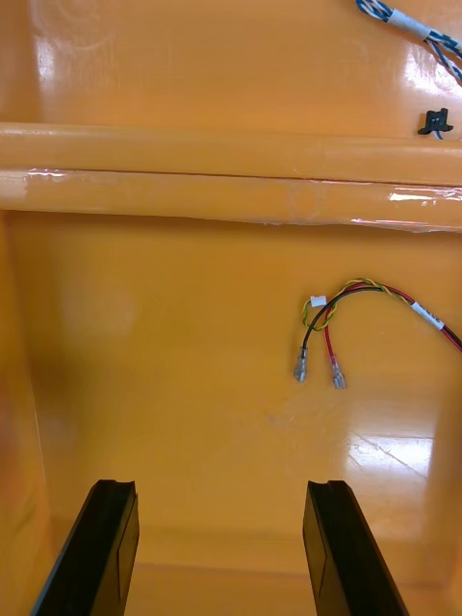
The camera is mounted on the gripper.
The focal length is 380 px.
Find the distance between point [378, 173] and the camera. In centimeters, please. 13.2 cm
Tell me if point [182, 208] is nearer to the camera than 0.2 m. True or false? True
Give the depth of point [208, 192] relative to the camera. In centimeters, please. 13.8 cm
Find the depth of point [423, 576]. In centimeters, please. 28.0 cm
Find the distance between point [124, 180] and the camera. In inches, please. 5.4 in
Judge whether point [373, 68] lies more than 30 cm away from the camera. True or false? False
